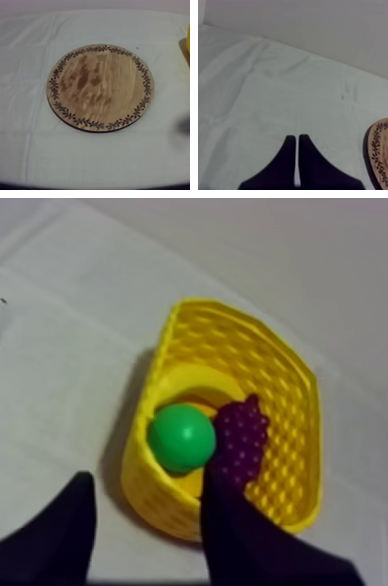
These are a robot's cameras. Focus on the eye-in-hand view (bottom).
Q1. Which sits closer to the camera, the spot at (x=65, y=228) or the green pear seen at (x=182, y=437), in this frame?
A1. green pear seen at (x=182, y=437)

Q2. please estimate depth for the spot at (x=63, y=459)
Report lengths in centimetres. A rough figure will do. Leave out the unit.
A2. 34

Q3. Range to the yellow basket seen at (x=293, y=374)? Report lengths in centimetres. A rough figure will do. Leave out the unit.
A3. 42

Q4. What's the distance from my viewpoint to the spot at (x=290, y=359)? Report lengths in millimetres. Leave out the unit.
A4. 416

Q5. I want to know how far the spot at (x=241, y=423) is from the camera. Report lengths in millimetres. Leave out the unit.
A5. 397

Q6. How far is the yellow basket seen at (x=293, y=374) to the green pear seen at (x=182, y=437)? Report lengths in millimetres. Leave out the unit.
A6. 150

